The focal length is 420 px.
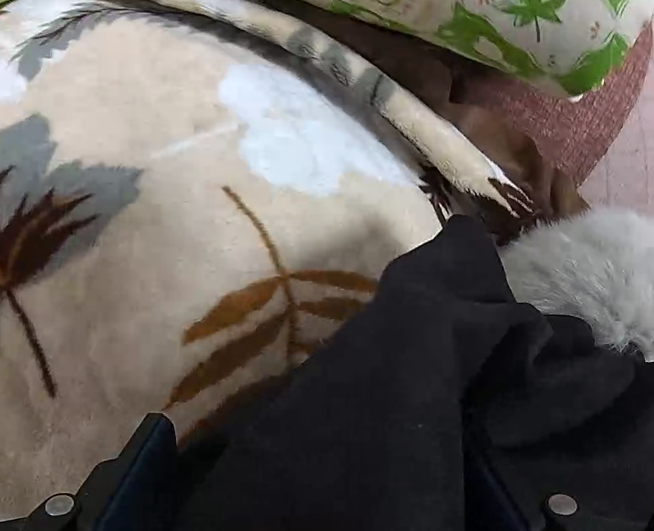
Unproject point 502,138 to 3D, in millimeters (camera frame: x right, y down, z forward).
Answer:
(111, -83, 238)

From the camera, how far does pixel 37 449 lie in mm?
96

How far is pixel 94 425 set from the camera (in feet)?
0.36

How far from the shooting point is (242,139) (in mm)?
177

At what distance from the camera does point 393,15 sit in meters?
0.16

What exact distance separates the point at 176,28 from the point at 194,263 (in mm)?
139

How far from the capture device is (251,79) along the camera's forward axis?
19.1 cm

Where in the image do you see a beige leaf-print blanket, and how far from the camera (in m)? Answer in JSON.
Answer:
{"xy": [77, 143], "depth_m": 0.148}

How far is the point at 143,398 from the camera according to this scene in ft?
0.39

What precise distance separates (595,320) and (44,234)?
0.699ft

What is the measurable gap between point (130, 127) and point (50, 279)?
0.246 ft

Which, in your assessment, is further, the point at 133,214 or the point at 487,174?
the point at 487,174

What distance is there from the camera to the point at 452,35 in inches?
5.98

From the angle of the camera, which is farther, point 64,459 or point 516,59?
point 516,59

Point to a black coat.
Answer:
[380,398]

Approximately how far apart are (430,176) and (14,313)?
0.21m

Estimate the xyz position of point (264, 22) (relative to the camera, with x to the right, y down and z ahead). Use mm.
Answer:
(-30, -124, 183)

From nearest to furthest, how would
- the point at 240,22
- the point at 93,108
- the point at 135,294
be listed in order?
the point at 135,294
the point at 93,108
the point at 240,22

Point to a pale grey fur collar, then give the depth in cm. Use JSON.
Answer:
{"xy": [616, 284], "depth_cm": 13.9}

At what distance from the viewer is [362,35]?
0.19 meters
